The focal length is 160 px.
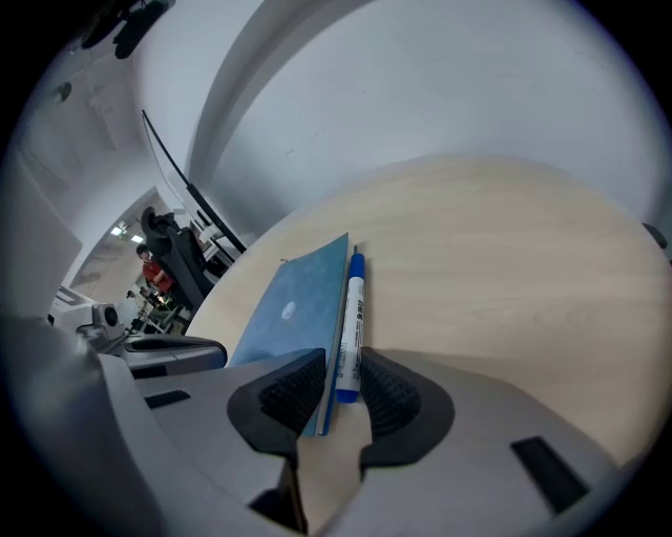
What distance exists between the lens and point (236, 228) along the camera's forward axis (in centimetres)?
176.8

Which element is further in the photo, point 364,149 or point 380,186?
point 364,149

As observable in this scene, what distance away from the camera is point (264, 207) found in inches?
46.35

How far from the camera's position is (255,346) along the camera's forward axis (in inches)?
6.40

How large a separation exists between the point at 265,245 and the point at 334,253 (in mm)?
363

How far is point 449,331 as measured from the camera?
95 mm

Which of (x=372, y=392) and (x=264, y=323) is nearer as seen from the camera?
(x=372, y=392)

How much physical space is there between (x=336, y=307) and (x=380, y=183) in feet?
1.31

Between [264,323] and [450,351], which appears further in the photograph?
[264,323]

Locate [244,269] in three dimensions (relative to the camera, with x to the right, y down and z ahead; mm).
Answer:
(-274, 1, 427)

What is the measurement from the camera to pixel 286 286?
22.1 centimetres

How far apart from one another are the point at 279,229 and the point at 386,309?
1.702 ft

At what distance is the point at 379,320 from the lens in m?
0.13

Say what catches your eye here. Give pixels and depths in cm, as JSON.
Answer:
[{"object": "blue notebook", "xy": [289, 304], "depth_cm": 18.7}, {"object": "pen", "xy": [353, 315], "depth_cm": 13.3}]

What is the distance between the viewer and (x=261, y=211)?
1.24 metres

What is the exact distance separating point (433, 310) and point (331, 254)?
0.462 feet

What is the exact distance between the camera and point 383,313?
0.13 m

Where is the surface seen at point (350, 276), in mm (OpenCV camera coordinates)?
(13, 8, 165)
